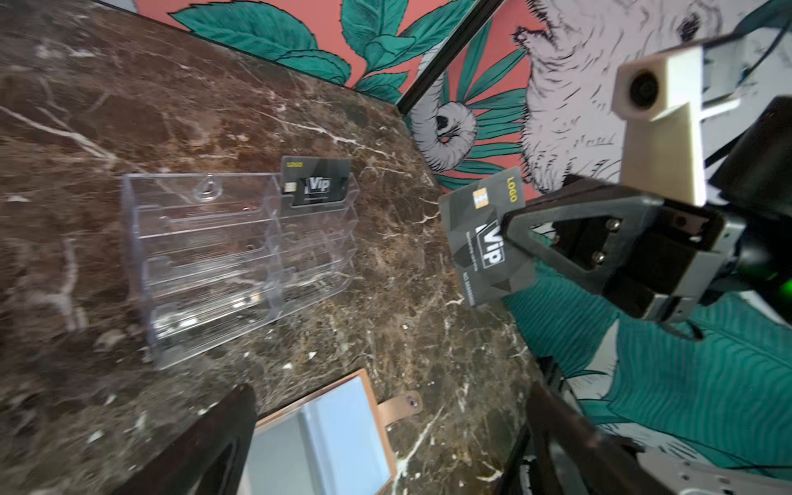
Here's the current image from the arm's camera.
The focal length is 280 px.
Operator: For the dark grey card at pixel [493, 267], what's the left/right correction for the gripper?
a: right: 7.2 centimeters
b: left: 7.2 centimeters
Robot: a
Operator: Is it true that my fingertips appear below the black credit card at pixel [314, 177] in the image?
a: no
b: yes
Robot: b
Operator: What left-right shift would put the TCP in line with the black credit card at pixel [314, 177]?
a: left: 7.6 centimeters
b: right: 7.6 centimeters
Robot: a
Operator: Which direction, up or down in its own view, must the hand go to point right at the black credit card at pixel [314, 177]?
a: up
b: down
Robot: a
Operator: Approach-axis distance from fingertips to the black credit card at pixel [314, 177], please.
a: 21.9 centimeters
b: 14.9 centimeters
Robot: a
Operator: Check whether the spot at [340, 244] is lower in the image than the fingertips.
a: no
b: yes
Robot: a
